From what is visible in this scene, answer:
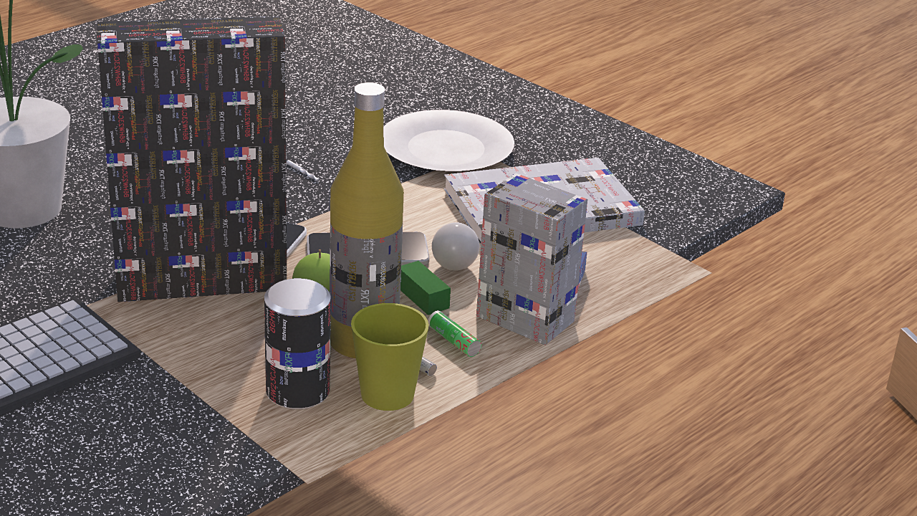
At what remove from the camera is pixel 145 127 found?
1582 millimetres

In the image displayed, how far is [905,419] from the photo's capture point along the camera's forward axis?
2.587 meters

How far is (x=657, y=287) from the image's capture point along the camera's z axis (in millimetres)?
1773

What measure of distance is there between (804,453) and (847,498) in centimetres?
12.1

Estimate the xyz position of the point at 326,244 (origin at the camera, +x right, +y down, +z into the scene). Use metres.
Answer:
(-0.159, -0.017, 1.802)

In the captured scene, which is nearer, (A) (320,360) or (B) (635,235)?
(A) (320,360)

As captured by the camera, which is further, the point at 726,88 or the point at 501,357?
the point at 726,88

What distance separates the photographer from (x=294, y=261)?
5.835ft

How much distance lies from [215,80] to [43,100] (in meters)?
0.372

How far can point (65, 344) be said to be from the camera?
1582 mm

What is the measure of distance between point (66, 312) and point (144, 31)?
32.3 centimetres

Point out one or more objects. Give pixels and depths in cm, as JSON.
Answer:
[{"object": "ball", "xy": [455, 246], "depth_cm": 174.4}, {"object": "box", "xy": [195, 155], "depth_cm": 161.1}]

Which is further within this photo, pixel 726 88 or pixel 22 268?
pixel 726 88

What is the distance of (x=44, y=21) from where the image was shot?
3877mm

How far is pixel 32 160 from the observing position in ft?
5.771

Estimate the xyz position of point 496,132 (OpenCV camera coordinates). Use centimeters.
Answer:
(5.3, -17.3, 207.3)

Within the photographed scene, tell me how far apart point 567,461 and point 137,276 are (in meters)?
0.987

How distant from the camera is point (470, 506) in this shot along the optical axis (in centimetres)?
233.4
